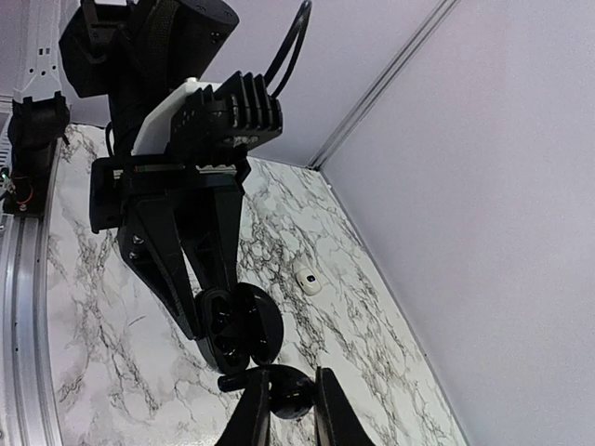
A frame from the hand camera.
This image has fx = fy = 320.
The spot at pixel (220, 176) — depth?
A: 8.8 cm B: 18.8 cm
-> B
camera to the spot at pixel (443, 327) distance pls
A: 18.7 cm B: 9.9 cm C: 35.2 cm D: 66.3 cm
-> D
How do the spot at pixel (72, 165) and the spot at pixel (500, 259) compare, which is closer to the camera?
A: the spot at pixel (72, 165) B: the spot at pixel (500, 259)
-> A
How much distance lies between the spot at pixel (547, 233) and the spot at pixel (220, 176), point to point?
A: 37.8 cm B: 12.7 cm C: 21.9 cm D: 65.1 cm
-> D
please estimate depth for the spot at pixel (30, 98)
A: 30.0 cm B: 43.1 cm
-> A
